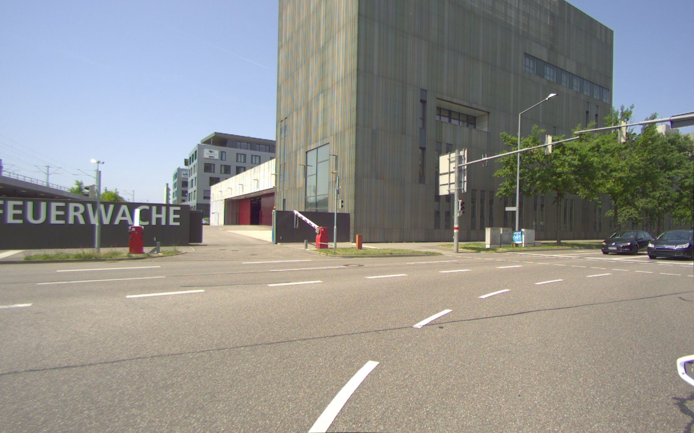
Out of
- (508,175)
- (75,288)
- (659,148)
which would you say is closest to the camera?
(75,288)

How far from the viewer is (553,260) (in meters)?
14.9

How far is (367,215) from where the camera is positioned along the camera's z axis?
1090 inches

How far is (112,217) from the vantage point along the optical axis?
62.2 feet

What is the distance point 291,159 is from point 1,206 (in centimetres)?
2337

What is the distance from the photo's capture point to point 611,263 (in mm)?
13796

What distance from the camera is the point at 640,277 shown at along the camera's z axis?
9997 mm

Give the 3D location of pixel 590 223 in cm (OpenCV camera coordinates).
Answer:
(3092, 58, 4563)

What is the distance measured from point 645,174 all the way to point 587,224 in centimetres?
1231

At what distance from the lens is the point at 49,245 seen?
17.6 metres

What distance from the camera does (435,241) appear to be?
2665 centimetres

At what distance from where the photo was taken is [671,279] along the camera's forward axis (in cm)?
977

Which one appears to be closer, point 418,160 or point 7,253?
point 7,253

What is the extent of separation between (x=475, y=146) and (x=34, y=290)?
3361 centimetres

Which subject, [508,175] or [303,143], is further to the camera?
[303,143]

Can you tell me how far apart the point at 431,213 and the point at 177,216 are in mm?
20057

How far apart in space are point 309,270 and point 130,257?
8788 mm

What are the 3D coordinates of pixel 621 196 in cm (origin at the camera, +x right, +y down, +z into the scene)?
(3074, -251, 4021)

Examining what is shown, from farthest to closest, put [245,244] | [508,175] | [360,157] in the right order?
[508,175]
[360,157]
[245,244]

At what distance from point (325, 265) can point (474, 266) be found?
17.7ft

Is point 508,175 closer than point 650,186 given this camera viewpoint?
Yes

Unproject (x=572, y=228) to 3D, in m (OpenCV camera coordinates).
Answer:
(27.07, 1.10, 43.34)

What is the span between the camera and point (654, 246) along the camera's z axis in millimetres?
17981
